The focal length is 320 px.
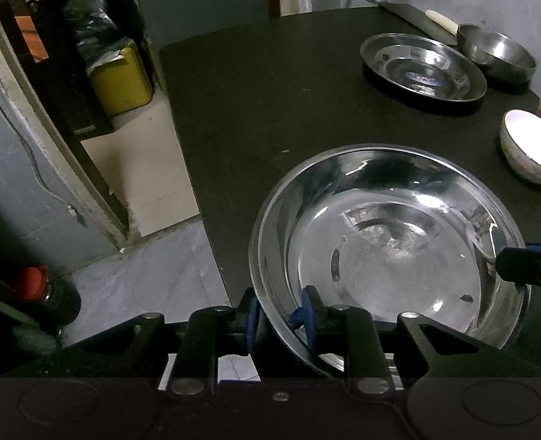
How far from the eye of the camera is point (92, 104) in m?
1.330

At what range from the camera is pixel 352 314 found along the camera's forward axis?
9.9cm

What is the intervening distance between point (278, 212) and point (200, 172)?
10.4 cm

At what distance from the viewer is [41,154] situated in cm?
68.1

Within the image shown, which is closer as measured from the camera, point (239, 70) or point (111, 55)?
point (239, 70)

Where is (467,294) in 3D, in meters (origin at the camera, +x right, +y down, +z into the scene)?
(0.123, 0.047, 0.168)

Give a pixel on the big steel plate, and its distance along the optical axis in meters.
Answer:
[387,248], 0.194 meters

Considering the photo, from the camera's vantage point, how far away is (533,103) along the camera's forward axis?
0.305 meters

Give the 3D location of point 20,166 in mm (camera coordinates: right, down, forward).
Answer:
(-687, -142, 660)

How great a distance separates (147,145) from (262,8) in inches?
31.89

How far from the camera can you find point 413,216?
0.200 meters

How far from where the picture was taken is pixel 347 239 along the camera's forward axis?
0.646ft

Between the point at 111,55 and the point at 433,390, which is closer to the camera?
the point at 433,390

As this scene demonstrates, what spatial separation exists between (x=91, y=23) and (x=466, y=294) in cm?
169.4

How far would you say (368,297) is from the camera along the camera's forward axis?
0.587 ft

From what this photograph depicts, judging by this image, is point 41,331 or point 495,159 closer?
point 495,159

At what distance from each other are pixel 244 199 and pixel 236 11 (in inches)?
41.73

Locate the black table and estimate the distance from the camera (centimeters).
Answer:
[277,95], 31.0 centimeters

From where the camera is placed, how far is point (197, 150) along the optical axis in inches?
10.78
